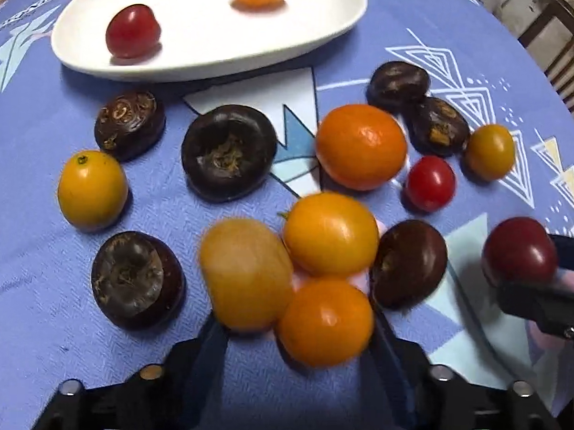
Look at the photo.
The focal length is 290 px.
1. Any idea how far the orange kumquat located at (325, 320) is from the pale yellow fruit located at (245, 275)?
The distance from the orange kumquat located at (325, 320) to the pale yellow fruit located at (245, 275) is 31 millimeters.
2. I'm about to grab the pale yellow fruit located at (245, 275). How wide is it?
The true width of the pale yellow fruit located at (245, 275) is 31 millimeters.
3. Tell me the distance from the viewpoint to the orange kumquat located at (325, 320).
The distance from the camera to the orange kumquat located at (325, 320) is 97 millimeters.
